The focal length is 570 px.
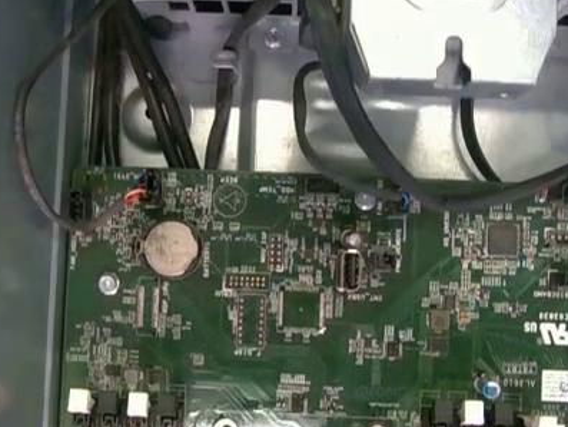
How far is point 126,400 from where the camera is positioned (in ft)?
0.641

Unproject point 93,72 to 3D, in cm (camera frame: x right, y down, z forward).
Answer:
(-7.7, -5.7, 23.0)

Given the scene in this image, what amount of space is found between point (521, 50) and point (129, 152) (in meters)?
0.153

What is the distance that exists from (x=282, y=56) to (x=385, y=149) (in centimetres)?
8.7

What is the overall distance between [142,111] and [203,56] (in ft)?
0.110

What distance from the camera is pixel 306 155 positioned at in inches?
8.75

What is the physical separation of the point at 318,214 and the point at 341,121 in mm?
42

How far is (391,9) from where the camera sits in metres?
0.135

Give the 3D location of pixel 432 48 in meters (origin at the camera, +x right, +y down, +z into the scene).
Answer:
(0.034, -0.038, 0.134)

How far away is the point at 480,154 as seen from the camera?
21.6 cm

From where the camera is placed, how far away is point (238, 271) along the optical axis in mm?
211

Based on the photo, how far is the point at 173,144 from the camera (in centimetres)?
22.5

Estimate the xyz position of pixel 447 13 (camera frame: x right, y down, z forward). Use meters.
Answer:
(0.038, -0.046, 0.135)

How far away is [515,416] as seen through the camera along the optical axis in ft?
0.654

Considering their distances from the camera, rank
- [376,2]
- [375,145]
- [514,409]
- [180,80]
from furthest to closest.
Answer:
[180,80] > [514,409] > [375,145] > [376,2]

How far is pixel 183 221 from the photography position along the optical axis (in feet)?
0.684

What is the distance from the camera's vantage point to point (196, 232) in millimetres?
209

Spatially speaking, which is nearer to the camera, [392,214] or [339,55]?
[339,55]

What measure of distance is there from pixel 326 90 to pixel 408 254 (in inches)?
2.87

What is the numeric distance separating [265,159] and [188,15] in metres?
0.064

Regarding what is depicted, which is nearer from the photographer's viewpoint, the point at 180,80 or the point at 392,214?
the point at 392,214

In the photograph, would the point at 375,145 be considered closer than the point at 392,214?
Yes

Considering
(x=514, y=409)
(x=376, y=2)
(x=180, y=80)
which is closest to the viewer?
(x=376, y=2)
